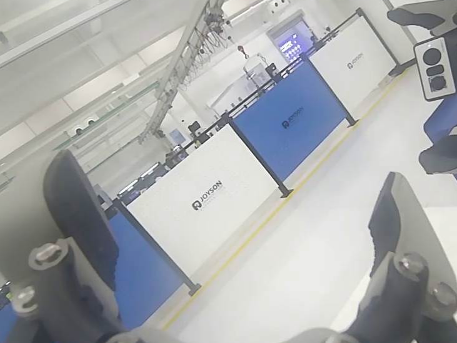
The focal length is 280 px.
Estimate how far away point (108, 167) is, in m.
4.295
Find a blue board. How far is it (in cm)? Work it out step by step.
Position in the image: (297, 113)
Opposite edges: (270, 91), (316, 147)
Apparent span = √((316 - 270)² + (147 - 91)²) = 72 px
Actual span ≈ 78.5 cm
Distance = focal length × actual span / apparent span = 280 × 78.5 / 72 = 305.3 cm
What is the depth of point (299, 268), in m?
1.802
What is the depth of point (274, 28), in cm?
434.9
